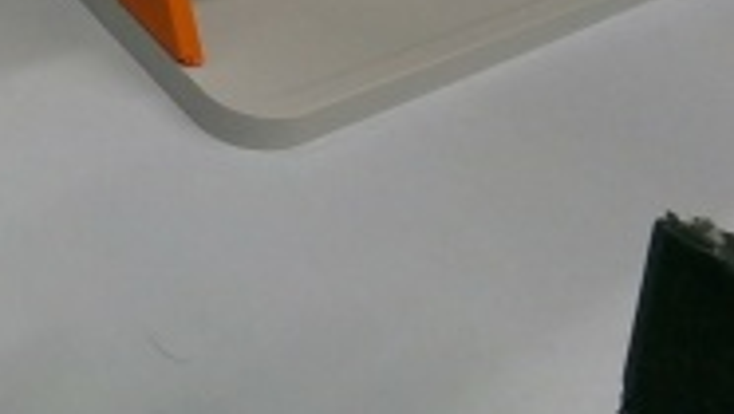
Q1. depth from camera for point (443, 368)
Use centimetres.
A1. About 20.7 cm

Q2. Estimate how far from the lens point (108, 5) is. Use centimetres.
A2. About 25.2 cm

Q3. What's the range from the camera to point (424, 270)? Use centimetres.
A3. About 22.6 cm

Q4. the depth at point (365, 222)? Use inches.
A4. About 9.1 in

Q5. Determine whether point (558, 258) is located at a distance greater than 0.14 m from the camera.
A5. Yep

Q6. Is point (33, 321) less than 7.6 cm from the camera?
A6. Nope

